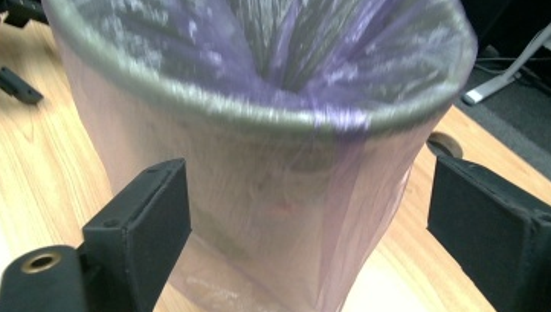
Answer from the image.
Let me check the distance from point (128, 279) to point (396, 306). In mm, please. 274 mm.
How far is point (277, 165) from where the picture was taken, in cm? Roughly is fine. 13 cm.
